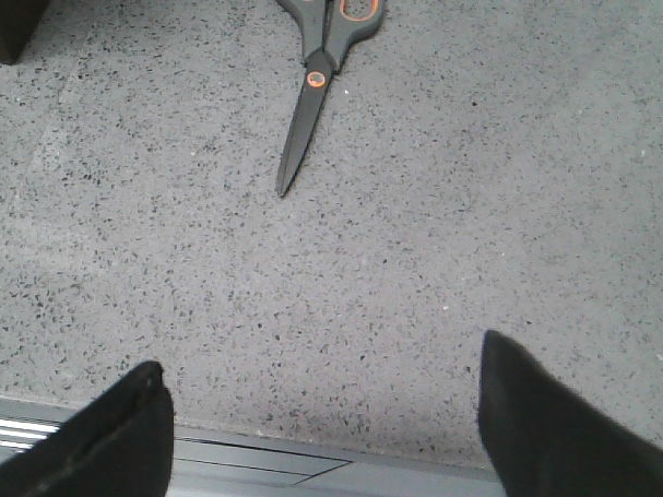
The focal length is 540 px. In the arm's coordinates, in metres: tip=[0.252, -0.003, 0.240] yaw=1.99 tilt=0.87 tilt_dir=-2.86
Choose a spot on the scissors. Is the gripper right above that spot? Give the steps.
Scissors: pixel (328, 40)
Where the gripper would land: (286, 469)
Gap right in the image ≈ 0.021 m
Gap up in the image ≈ 0.246 m
Image right, in the arm's axes = (cos(yaw), sin(yaw)) = (cos(1.99), sin(1.99)) = (-0.407, 0.913)
Image up, in the arm's axes = (-sin(yaw), cos(yaw)) = (-0.913, -0.407)
Move = gap right * image right + gap up * image up = 0.021 * (-0.407, 0.913) + 0.246 * (-0.913, -0.407) = (-0.233, -0.081) m
New position = tip + move = (0.252, -0.003) + (-0.233, -0.081) = (0.019, -0.084) m
Distance to move = sqrt((-0.233)^2 + (-0.081)^2) = 0.247 m
Lined up (within 0.02 m)? 0.247 >= 0.02, so no
